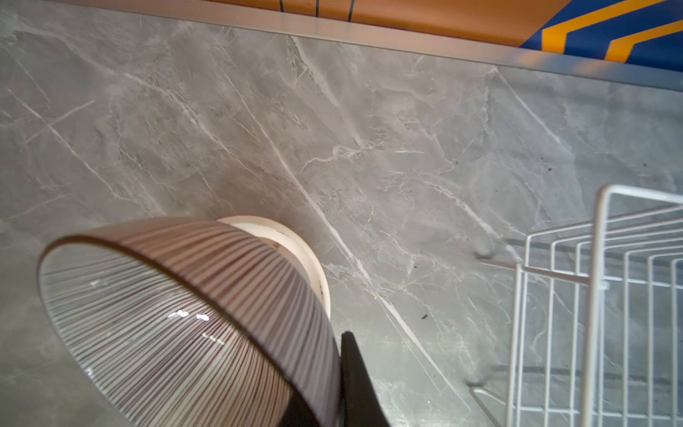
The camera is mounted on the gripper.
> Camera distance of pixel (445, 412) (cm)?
22.2 cm
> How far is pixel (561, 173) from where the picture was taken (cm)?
25.0 cm
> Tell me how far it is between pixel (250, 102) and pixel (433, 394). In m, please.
0.308 m
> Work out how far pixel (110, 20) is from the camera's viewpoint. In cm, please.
21.9 cm
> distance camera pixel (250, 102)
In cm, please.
22.6 cm
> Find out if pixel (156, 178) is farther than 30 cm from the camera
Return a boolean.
False
